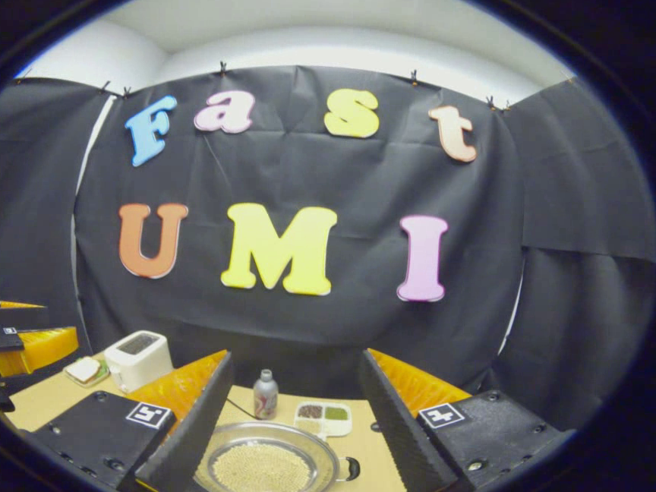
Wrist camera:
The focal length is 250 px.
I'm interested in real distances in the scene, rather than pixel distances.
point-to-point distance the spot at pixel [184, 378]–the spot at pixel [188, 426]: 4.4cm.
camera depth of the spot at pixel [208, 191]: 76.5cm.
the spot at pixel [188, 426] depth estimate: 5.4cm.
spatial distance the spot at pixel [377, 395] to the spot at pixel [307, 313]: 66.6cm.
